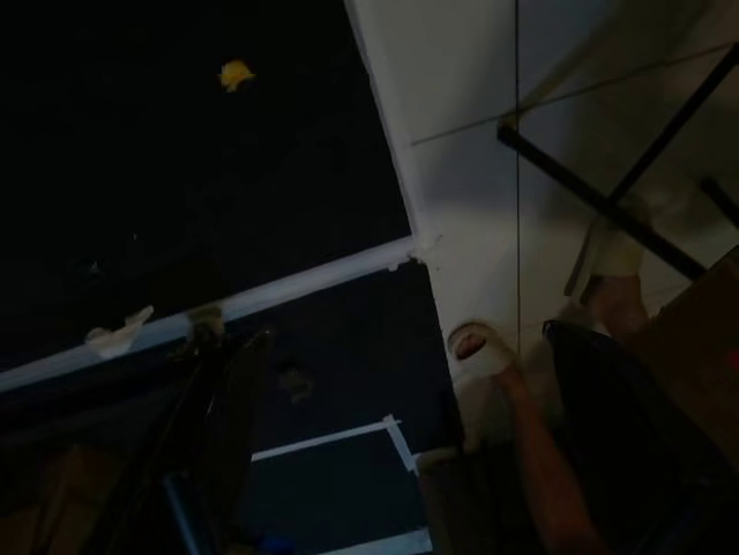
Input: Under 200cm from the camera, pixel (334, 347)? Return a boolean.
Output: true
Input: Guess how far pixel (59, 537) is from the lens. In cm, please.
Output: 91.8
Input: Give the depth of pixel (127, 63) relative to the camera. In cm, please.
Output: 51.2
